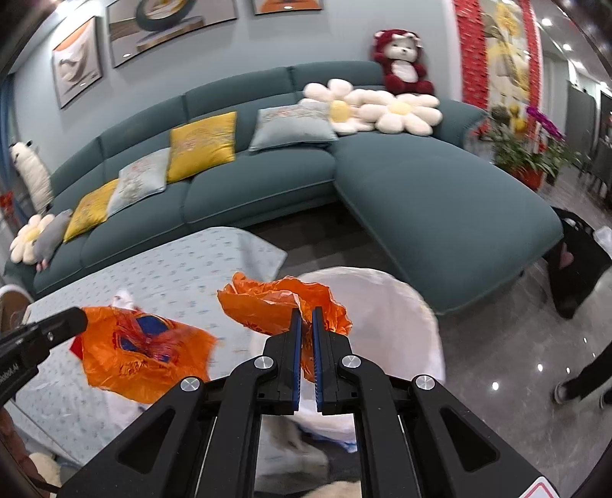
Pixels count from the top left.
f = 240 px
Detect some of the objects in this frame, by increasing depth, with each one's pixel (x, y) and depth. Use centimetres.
1. white trash bin: [393, 328], 37.8 cm
2. teal sofa: [454, 226], 52.6 cm
3. light gray pillow: [145, 176], 99.1 cm
4. light gray pillow: [306, 122], 103.1 cm
5. yellow pillow: [197, 146], 105.3 cm
6. white plush toy: [416, 115], 109.7 cm
7. white plush toy: [340, 94], 124.1 cm

